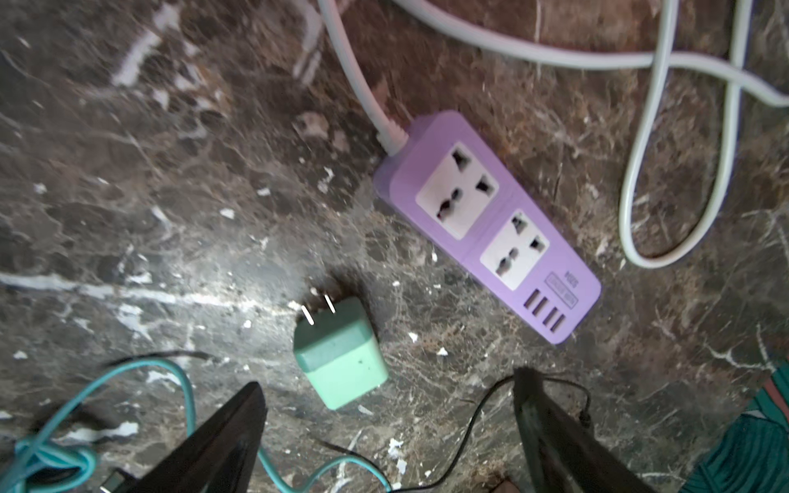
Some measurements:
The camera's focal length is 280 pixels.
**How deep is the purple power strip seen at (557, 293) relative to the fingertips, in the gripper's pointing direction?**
approx. 8 cm

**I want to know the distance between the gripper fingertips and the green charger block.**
approx. 6 cm

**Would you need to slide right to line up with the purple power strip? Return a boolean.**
true

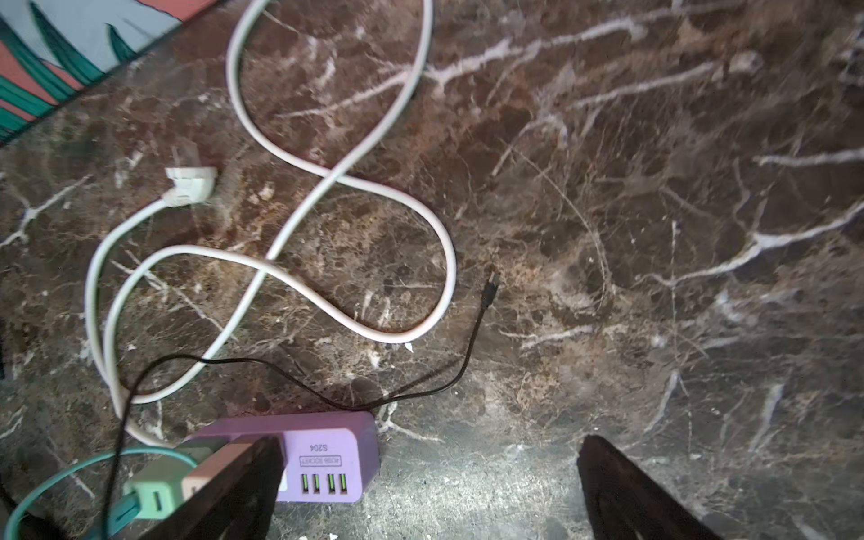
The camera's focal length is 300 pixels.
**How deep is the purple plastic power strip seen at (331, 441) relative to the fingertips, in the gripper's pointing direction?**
approx. 8 cm

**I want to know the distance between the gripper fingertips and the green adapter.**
approx. 21 cm

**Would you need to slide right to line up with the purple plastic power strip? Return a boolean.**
false

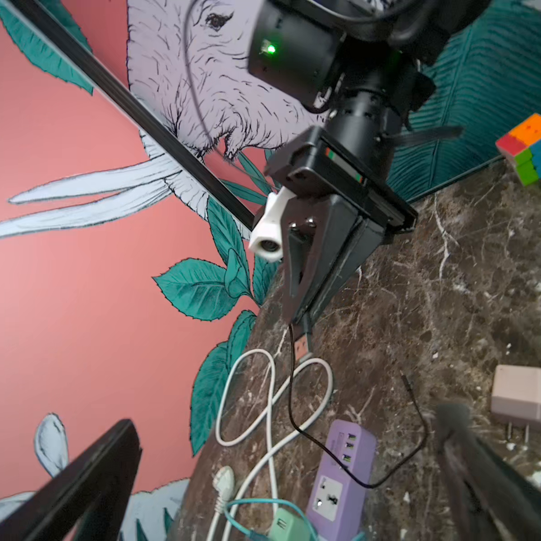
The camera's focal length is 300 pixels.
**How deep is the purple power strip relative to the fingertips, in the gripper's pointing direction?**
approx. 12 cm

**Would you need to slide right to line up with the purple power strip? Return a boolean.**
true

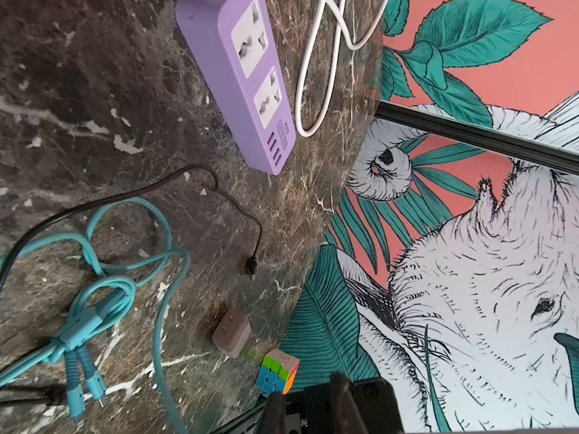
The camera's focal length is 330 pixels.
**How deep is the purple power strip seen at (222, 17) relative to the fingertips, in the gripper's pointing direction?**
approx. 15 cm

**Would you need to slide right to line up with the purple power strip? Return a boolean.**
false

